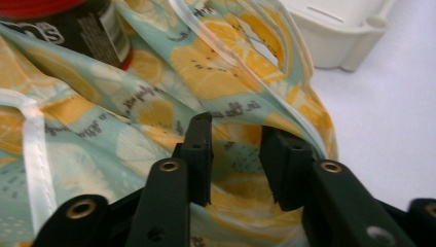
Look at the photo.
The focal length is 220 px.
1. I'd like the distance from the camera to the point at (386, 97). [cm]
15.8
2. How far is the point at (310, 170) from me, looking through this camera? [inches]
2.9
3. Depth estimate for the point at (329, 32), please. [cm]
14.1
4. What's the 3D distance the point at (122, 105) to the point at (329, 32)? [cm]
13.9
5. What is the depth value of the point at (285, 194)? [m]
0.077
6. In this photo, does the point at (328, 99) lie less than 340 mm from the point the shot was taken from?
Yep.
